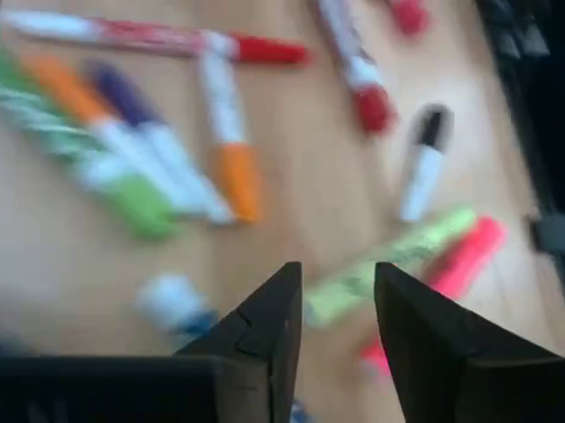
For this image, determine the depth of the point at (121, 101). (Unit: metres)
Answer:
0.165 metres.
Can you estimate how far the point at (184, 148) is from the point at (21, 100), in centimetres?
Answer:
6.2 centimetres.
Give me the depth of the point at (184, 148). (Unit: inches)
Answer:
7.0 inches.
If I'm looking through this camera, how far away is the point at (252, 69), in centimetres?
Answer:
20.4 centimetres.
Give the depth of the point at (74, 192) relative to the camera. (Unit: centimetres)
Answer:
15.8 centimetres.
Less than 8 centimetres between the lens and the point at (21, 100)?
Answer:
No.
